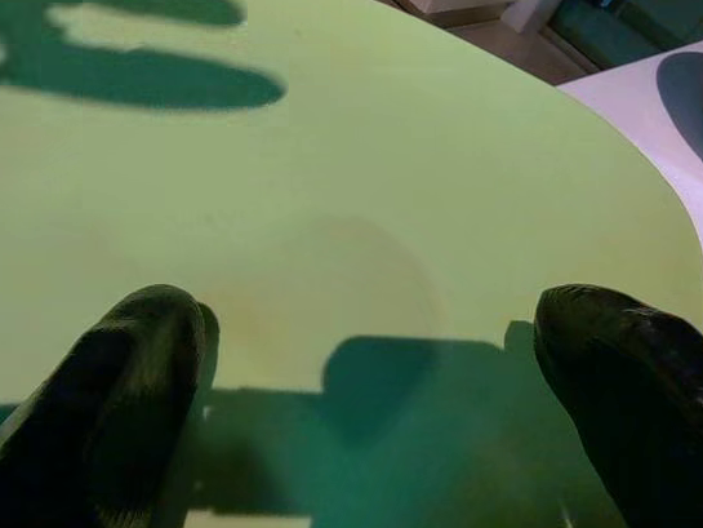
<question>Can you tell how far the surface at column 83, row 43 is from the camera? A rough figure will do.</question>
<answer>about 14 cm</answer>
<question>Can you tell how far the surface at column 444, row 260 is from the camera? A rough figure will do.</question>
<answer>about 13 cm</answer>
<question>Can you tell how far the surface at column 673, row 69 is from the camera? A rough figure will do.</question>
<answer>about 30 cm</answer>
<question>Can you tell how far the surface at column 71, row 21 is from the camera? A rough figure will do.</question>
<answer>about 15 cm</answer>
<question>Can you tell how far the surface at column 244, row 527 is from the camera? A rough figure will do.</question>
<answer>about 9 cm</answer>
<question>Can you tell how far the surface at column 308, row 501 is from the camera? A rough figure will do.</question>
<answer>about 9 cm</answer>
